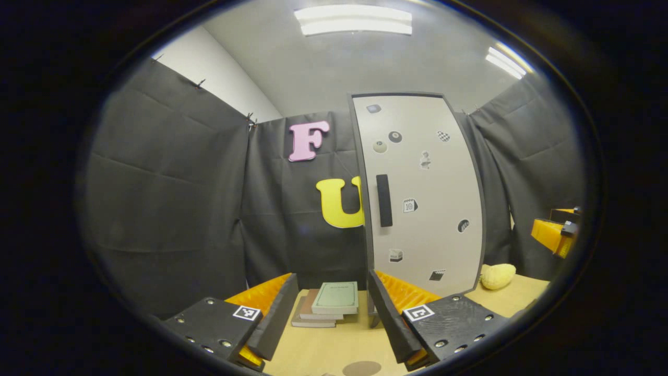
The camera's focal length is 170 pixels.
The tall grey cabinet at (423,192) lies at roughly 473mm from the camera.
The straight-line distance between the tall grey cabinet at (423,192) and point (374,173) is 176mm.
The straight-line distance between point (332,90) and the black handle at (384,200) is 2992mm.
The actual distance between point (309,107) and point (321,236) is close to 3169mm.
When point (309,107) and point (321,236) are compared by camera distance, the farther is point (309,107).
